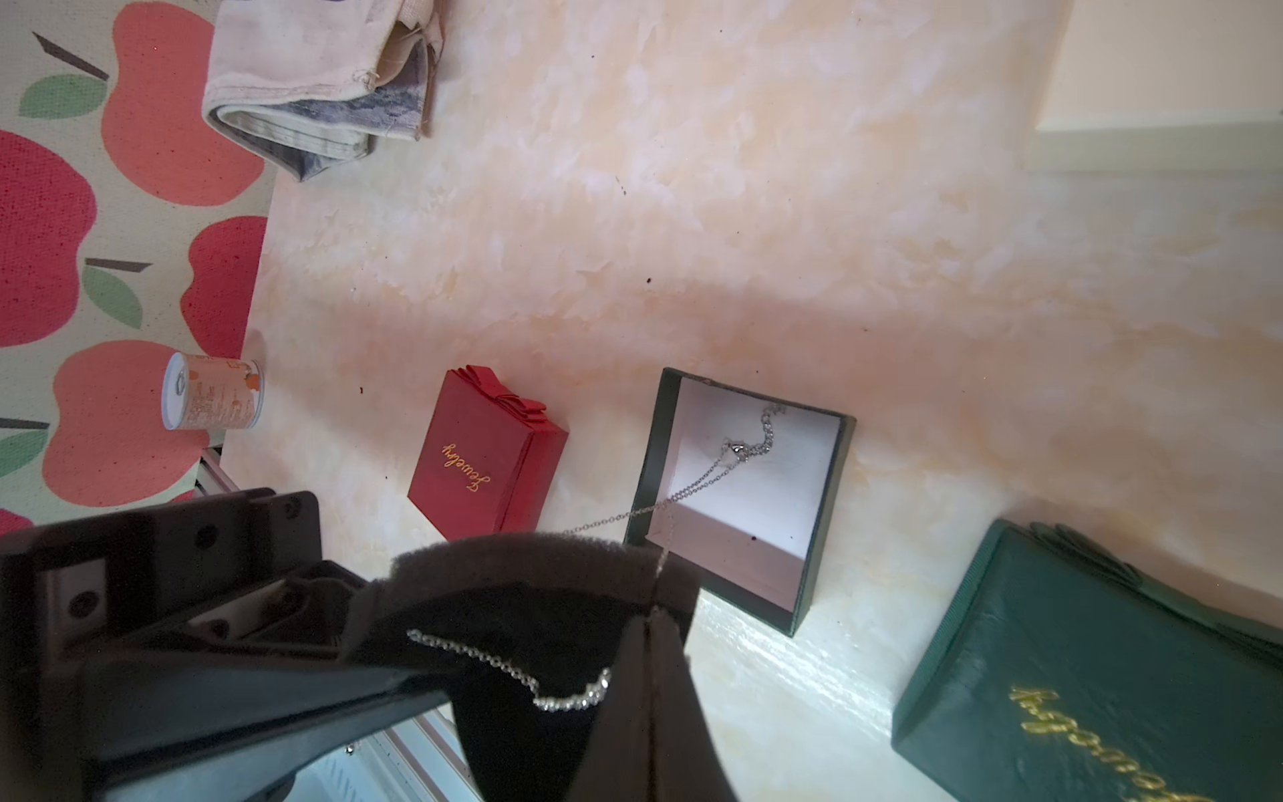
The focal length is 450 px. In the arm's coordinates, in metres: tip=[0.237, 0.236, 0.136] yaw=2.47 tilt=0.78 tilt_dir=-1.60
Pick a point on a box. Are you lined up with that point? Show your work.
Box: pixel (647, 478)
Spot straight below the gripper: (786, 545)
Error right in the picture ≈ -0.058 m
Error up in the picture ≈ 0.027 m
Picture right, in the arm's axes = (cos(yaw), sin(yaw)) = (cos(2.47), sin(2.47)) = (-0.783, 0.622)
Picture up, in the arm's axes = (-sin(yaw), cos(yaw)) = (-0.622, -0.783)
Move = error right × picture right + error up × picture up = -0.058 × (-0.783, 0.622) + 0.027 × (-0.622, -0.783) = (0.029, -0.057) m
New position = tip + move = (0.237, 0.236) + (0.029, -0.057) = (0.266, 0.179) m
Distance to move = √(0.029² + (-0.057)²) = 0.064 m
Lined up (within 0.02 m)? 0.064 ≥ 0.02, so no
